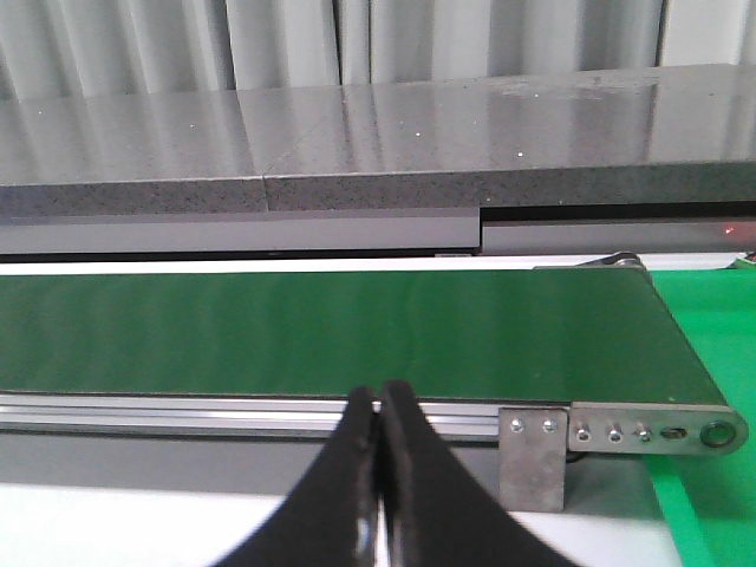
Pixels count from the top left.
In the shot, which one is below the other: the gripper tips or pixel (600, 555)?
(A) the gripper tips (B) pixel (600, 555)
B
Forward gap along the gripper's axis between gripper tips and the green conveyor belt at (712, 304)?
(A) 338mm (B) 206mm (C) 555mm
A
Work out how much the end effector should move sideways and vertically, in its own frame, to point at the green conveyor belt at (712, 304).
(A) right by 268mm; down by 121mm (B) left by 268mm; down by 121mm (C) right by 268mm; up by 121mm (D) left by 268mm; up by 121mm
A
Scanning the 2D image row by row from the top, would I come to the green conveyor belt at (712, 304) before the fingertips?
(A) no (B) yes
B
